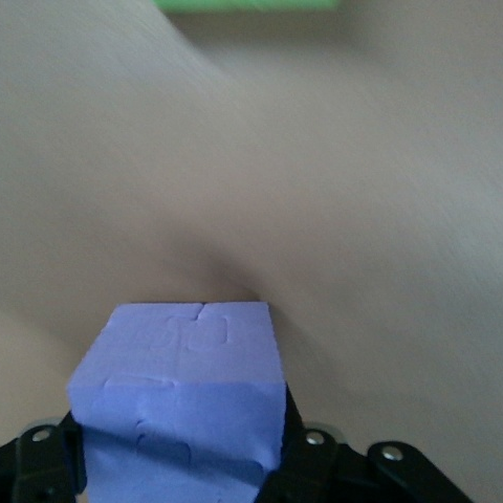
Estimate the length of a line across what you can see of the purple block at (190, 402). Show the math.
Physical size ≈ 5.9 cm
Opposite edges: (71, 402), (284, 402)
Size in pixels = 284 - 71 = 213 px
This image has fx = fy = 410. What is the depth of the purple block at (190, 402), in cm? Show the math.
Depth = focal length × physical size / size in pixels = 410 × 5.9 / 213 = 11.4 cm
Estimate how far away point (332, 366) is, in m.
0.175
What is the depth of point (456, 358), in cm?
16.7
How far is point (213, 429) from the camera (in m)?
0.111
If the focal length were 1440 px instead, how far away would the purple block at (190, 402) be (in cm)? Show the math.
Depth = focal length × physical size / size in pixels = 1440 × 5.9 / 213 = 39.9 cm
